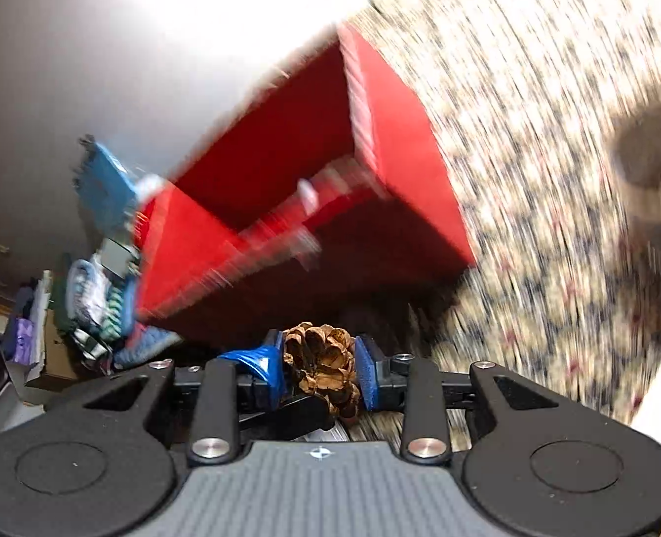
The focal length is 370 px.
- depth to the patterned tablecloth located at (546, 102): 0.25 metres
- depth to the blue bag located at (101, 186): 0.80 metres
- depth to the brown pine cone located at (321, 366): 0.15 metres
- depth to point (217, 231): 0.45 metres
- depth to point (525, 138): 0.25 metres
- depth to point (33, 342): 0.85 metres
